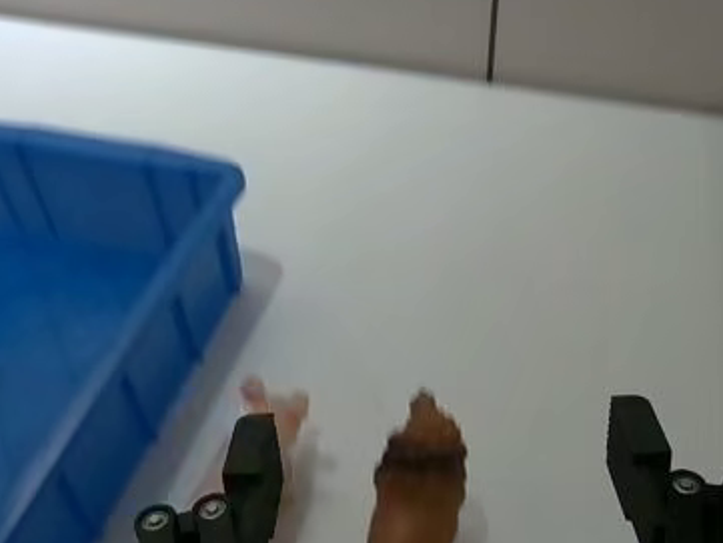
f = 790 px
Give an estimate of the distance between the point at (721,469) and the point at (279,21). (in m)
around 0.441 meters
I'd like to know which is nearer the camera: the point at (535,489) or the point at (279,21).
the point at (535,489)
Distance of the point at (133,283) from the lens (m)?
around 0.436 meters
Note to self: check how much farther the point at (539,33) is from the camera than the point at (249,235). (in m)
around 0.071 meters
